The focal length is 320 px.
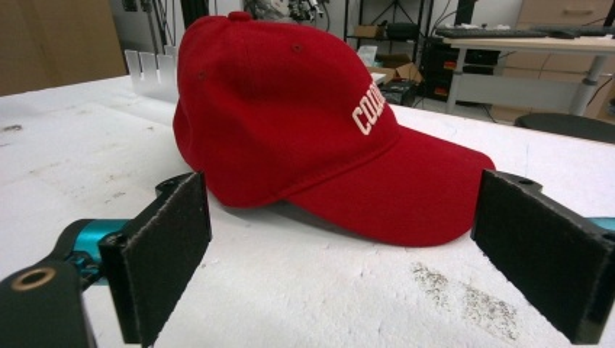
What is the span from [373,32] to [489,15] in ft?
3.106

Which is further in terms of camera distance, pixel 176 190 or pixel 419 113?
pixel 419 113

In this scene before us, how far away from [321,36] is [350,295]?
0.172m

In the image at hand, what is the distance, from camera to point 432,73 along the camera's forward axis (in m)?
2.677

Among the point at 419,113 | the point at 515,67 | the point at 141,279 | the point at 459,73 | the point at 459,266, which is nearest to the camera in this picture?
the point at 141,279

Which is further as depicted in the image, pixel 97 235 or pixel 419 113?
pixel 419 113

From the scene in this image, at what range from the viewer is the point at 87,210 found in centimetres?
21.9

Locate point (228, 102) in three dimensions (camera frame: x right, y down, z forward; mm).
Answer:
(-50, -47, 203)

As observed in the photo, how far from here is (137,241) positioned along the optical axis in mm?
64

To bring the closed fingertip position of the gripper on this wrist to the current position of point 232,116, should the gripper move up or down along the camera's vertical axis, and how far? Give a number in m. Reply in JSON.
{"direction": "up", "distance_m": 0.045}

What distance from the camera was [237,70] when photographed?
0.201m

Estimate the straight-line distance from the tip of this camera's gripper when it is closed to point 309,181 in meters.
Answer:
0.096

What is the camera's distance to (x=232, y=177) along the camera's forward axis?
0.683ft

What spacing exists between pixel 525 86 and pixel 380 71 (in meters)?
1.084

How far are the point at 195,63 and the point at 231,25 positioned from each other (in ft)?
0.128

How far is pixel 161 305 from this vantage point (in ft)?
0.240

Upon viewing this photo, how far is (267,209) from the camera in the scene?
22.3 centimetres

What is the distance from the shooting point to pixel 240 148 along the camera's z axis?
0.204 meters

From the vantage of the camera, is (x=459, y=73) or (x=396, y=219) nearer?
(x=396, y=219)

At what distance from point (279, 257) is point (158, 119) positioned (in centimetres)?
28.9

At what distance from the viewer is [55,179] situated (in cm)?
25.8

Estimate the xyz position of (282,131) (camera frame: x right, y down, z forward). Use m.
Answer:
(-0.016, -0.029, 0.208)

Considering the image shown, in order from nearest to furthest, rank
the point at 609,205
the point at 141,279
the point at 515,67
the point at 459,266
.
the point at 141,279, the point at 459,266, the point at 609,205, the point at 515,67

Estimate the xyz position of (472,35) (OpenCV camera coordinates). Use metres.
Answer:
(0.664, -0.558, 1.252)

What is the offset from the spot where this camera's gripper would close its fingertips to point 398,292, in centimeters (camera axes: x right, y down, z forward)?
(3.8, 5.2, 4.7)

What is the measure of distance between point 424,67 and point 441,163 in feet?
9.067

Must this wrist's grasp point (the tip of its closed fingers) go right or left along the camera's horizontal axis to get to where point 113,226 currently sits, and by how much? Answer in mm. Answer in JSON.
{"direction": "left", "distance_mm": 54}
